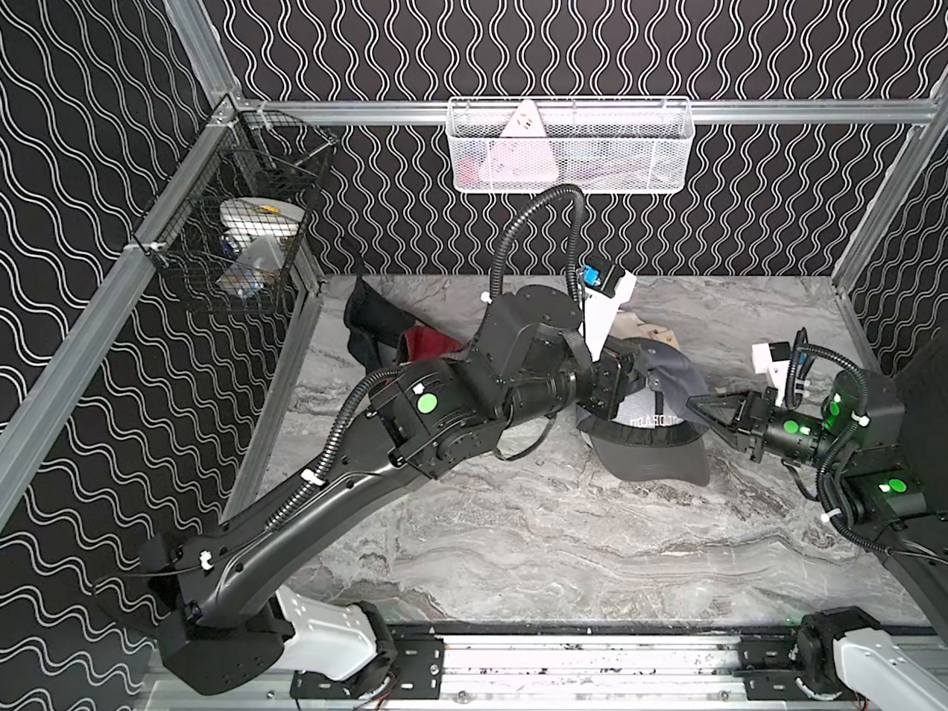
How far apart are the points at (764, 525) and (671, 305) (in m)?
0.483
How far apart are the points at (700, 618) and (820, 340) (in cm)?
61.6
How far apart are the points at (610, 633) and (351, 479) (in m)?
0.559
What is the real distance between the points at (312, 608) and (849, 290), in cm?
121.6
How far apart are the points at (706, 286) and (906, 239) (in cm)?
37.9
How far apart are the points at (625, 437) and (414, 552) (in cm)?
37.7
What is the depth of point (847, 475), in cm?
57.9
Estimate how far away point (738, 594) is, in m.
0.828
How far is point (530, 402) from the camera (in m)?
0.468
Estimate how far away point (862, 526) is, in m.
0.556
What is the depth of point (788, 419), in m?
0.644
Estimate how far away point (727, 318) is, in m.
1.168
